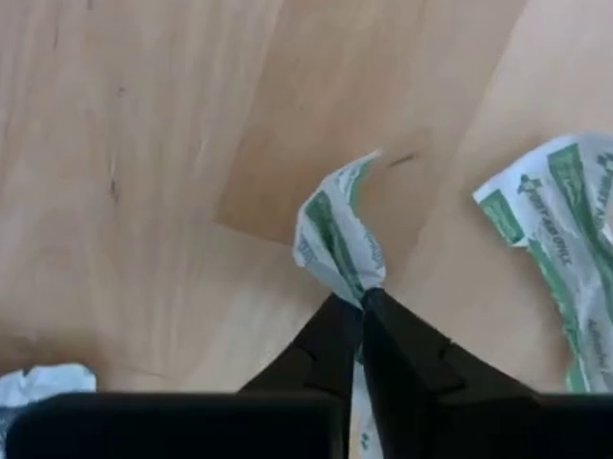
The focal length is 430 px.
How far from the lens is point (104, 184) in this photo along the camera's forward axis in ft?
0.283

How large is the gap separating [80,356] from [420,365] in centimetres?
7.9

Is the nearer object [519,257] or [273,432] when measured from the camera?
[273,432]

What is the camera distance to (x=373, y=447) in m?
0.116

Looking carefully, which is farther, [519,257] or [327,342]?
[519,257]

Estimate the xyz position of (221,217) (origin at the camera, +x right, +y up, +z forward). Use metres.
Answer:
(-0.018, 0.003, 0.091)

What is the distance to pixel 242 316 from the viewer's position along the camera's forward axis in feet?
0.327

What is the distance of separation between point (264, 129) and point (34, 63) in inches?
1.70

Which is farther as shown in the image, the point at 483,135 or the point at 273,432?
the point at 483,135

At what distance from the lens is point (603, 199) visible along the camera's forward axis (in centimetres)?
9.4

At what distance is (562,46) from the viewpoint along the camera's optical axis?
0.085 meters

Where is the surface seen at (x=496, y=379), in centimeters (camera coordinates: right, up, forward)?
(2.8, -2.2, 6.1)

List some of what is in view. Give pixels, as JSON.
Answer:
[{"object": "green-striped packet", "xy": [335, 230]}]

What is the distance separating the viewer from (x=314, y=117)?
0.086m

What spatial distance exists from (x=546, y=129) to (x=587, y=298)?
45 millimetres

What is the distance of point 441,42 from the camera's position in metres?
0.083

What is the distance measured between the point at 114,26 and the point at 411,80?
5.7 centimetres

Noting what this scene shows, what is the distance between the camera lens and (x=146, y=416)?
0.035 meters
